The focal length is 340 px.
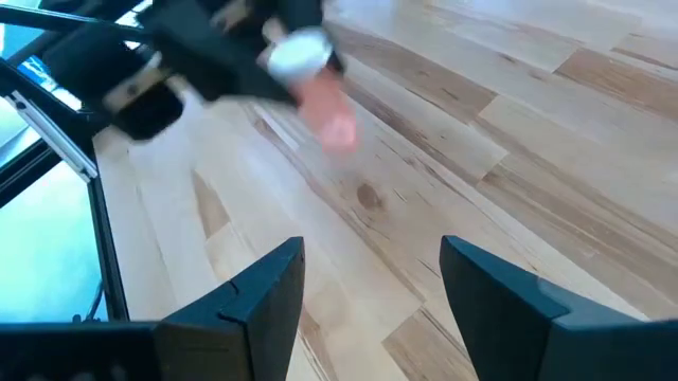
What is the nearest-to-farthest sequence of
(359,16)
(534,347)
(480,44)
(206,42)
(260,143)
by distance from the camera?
(534,347) → (206,42) → (480,44) → (260,143) → (359,16)

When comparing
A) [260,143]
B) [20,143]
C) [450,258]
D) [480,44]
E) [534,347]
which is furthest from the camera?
[20,143]

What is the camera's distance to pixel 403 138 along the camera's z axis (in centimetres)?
32.7

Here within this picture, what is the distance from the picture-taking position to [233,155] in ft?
1.33

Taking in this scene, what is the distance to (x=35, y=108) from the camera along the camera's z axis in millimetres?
482

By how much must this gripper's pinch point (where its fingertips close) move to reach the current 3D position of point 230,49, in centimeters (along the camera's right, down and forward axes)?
(-6.7, -8.9, 5.9)

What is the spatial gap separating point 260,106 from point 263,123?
34 mm

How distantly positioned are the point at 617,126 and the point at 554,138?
43mm

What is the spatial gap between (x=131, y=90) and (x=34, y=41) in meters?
0.46

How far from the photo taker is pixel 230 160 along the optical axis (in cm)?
40.1

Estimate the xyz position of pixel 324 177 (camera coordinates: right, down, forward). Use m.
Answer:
(-0.020, -0.014, 0.336)

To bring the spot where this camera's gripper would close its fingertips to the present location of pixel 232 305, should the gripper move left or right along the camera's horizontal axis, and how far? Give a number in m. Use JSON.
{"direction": "left", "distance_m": 0.031}

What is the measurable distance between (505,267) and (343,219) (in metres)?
0.23

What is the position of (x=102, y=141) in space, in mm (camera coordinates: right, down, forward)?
(-385, -80, 538)

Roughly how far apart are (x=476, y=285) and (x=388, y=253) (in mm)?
191

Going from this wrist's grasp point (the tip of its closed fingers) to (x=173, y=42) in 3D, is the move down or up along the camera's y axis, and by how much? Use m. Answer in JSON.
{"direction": "up", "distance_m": 0.087}

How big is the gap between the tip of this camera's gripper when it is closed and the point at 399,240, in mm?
170

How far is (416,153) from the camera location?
31.2 centimetres

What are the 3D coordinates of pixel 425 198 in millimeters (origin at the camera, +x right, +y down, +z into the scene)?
(67, 6, 286)

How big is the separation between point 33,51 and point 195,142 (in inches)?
10.92

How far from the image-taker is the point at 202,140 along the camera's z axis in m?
0.44

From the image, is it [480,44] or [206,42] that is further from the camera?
[480,44]

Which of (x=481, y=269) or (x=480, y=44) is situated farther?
(x=480, y=44)

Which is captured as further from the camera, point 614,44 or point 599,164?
point 614,44

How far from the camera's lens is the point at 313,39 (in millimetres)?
173

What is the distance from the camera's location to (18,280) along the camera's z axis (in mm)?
426

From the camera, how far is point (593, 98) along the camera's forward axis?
27.9 cm
